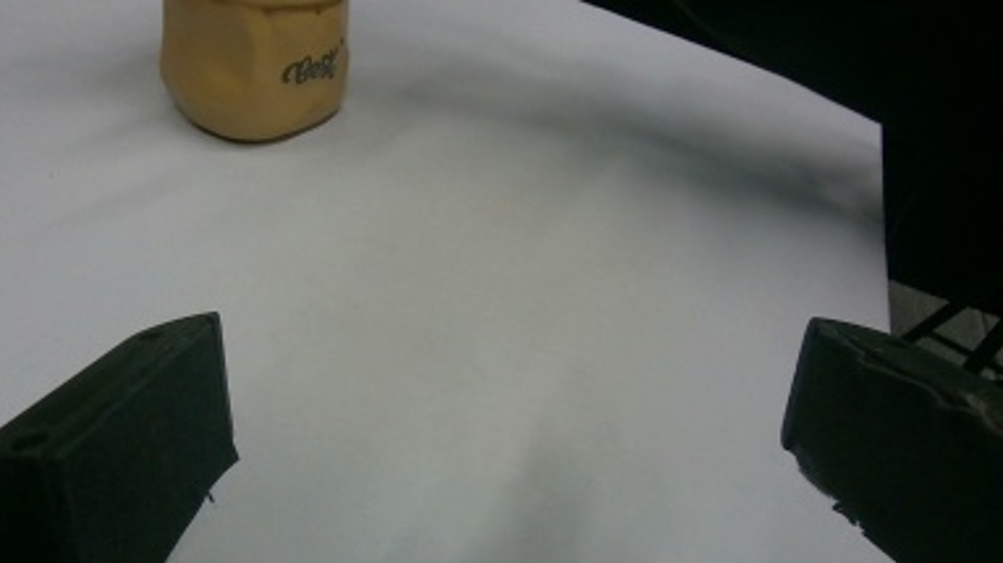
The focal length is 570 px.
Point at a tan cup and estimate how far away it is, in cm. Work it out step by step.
Location: (255, 53)
Endpoints: (161, 70), (346, 70)
Apparent size = 346 - 161 = 185 px
Actual size ≈ 8.1 cm
Distance = focal length × actual size / apparent size = 570 × 8.1 / 185 = 25.0 cm
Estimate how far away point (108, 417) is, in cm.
6.2
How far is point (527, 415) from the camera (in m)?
0.185
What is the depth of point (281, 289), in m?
0.202
